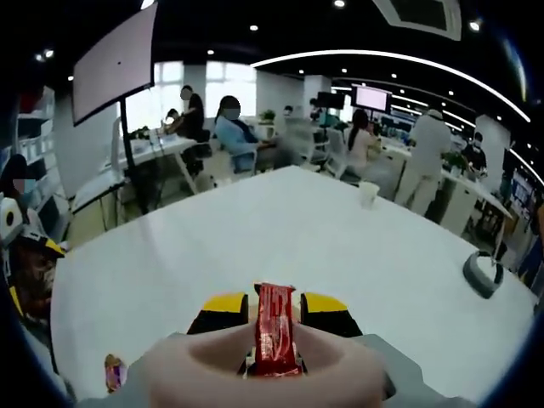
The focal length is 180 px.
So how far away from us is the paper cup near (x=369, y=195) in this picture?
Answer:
1.8 ft.
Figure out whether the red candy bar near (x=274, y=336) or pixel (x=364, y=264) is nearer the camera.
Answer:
The red candy bar near (x=274, y=336).
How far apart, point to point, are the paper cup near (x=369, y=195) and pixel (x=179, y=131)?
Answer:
8.7 ft.
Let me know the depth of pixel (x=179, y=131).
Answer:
7.3 ft.
